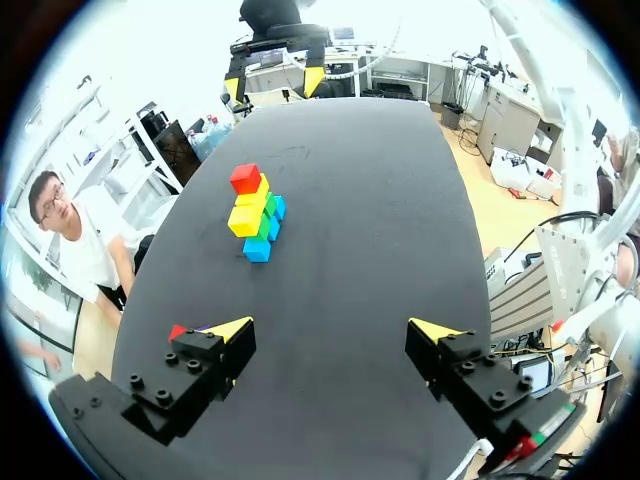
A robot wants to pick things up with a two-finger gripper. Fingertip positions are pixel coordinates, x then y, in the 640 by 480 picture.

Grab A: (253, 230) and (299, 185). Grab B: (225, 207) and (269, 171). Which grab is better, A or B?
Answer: B

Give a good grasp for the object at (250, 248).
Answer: [[227, 199], [270, 191]]

